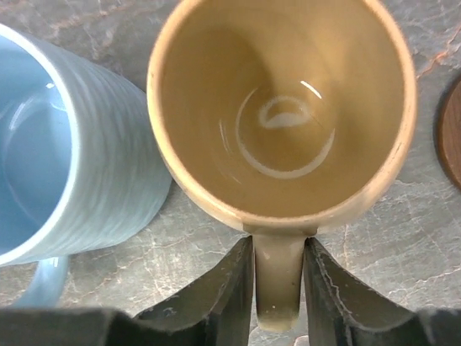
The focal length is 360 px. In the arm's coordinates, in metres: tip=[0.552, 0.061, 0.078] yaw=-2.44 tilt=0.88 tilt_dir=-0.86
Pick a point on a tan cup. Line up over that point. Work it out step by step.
Tan cup: pixel (282, 92)
Where the gripper would land: (277, 244)
Gap right in the picture ≈ 0.002 m
Gap up in the picture ≈ 0.068 m
Picture right, in the arm's axes = (cos(yaw), sin(yaw)) = (cos(-2.44), sin(-2.44)) = (-0.764, -0.645)
Picture up, in the arm's axes = (-sin(yaw), cos(yaw)) = (0.645, -0.764)
Move = gap right · picture right + gap up · picture up = 0.002 · (-0.764, -0.645) + 0.068 · (0.645, -0.764) = (0.042, -0.053) m
Goal = tip + move = (0.552, 0.061) + (0.042, -0.053) = (0.594, 0.008) m
Length of the move = √(0.042² + (-0.053)²) = 0.068 m
Lined up before the move (within 0.02 m)? 0.068 ≥ 0.02, so no
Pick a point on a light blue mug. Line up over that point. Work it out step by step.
Light blue mug: pixel (49, 178)
Where the gripper would land: (277, 244)
Gap right in the picture ≈ -0.131 m
Gap up in the picture ≈ 0.031 m
Picture right, in the arm's axes = (cos(yaw), sin(yaw)) = (cos(-2.44), sin(-2.44)) = (-0.764, -0.645)
Picture up, in the arm's axes = (-sin(yaw), cos(yaw)) = (0.645, -0.764)
Move = gap right · picture right + gap up · picture up = -0.131 · (-0.764, -0.645) + 0.031 · (0.645, -0.764) = (0.120, 0.061) m
Goal = tip + move = (0.552, 0.061) + (0.120, 0.061) = (0.672, 0.122) m
Length of the move = √(0.120² + 0.061²) = 0.135 m
Lined up before the move (within 0.02 m)? 0.135 ≥ 0.02, so no
